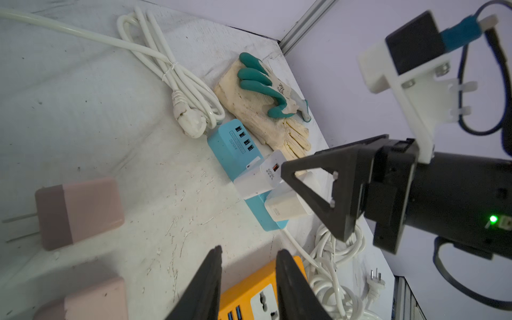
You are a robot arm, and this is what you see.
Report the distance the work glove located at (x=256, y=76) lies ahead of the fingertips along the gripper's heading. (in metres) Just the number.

0.307

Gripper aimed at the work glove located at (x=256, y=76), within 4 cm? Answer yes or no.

No

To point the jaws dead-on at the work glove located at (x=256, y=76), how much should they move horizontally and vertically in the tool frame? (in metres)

right 0.009 and up 0.063

